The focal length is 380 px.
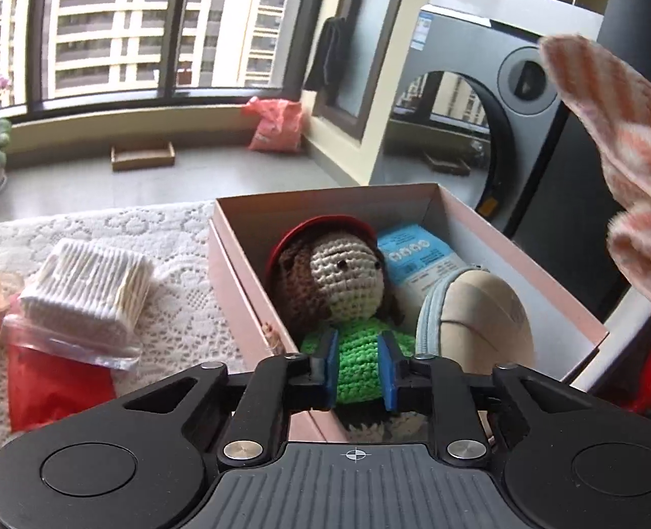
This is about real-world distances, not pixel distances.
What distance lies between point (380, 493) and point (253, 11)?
6.611ft

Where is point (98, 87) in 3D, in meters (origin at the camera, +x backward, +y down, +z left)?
(-1.419, -0.812, 1.097)

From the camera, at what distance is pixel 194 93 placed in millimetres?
1637

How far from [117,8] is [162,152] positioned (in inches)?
29.10

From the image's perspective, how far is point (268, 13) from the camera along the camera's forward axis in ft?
5.25

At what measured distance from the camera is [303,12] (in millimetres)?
1615

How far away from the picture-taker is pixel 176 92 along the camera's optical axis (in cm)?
160.5

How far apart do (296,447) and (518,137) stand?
39.27 inches

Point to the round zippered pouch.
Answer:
(474, 313)

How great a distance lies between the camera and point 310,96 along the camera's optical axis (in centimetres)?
179.1

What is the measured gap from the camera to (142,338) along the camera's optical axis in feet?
0.70

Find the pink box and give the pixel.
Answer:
[530,269]

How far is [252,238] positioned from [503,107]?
897mm

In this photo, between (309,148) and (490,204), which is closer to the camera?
(490,204)

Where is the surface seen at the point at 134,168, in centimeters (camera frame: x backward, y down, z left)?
(-144.3, -39.6, 82.5)

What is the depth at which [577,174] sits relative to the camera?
29.55 inches

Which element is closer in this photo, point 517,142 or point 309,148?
point 517,142

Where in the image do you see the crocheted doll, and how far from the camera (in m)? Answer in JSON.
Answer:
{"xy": [338, 279], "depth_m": 0.189}

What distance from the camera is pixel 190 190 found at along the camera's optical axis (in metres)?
1.40

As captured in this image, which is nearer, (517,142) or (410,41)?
(517,142)
